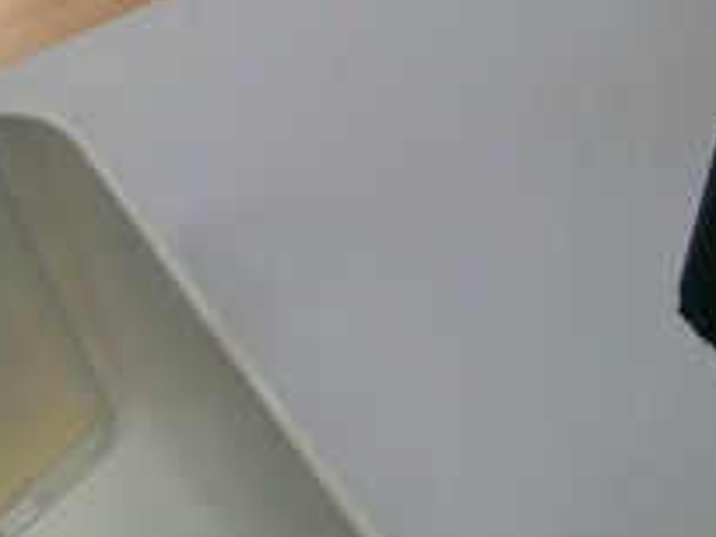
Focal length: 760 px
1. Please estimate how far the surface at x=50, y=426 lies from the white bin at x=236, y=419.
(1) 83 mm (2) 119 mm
(1)
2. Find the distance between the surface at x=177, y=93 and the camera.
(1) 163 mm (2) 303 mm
(2)
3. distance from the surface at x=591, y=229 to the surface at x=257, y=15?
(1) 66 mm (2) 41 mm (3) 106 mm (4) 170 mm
(4)
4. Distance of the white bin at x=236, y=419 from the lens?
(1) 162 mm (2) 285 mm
(1)
